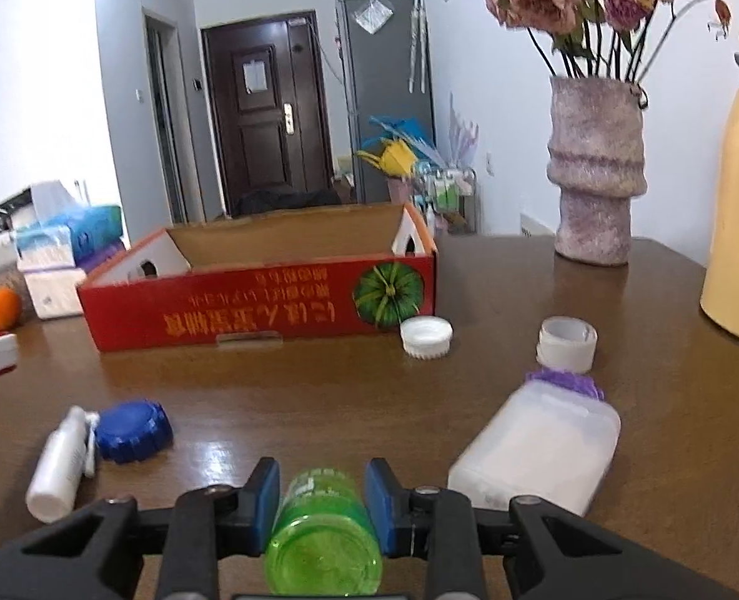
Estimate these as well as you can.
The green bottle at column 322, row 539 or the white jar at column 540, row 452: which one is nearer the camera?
In the depth comparison of the green bottle at column 322, row 539 and the white jar at column 540, row 452, the closer one is the green bottle.

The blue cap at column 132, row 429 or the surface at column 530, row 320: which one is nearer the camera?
In the depth comparison of the blue cap at column 132, row 429 and the surface at column 530, row 320, the closer one is the blue cap at column 132, row 429.

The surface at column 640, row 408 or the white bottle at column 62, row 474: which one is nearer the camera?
In the depth comparison of the surface at column 640, row 408 and the white bottle at column 62, row 474, the closer one is the white bottle at column 62, row 474.

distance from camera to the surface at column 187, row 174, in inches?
From the viewpoint of this photo, the surface at column 187, row 174 is 148.2 inches away.

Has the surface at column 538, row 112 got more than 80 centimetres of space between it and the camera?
Yes.

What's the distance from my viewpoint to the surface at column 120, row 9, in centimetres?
The depth of the surface at column 120, row 9 is 241.0 centimetres.

